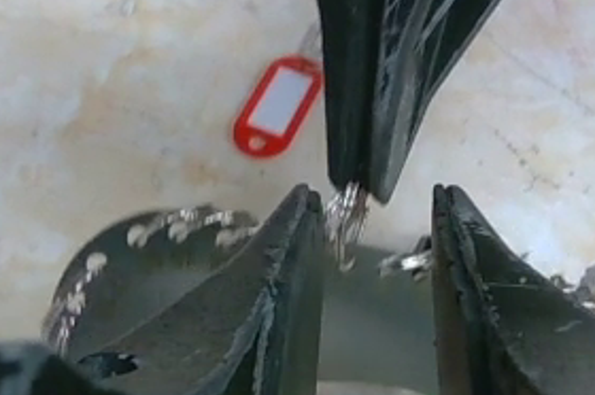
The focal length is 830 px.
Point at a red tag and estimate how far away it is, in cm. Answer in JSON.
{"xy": [281, 100], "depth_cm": 31.4}
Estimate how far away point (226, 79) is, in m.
0.32
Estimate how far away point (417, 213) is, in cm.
28.9
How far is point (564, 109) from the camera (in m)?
0.32
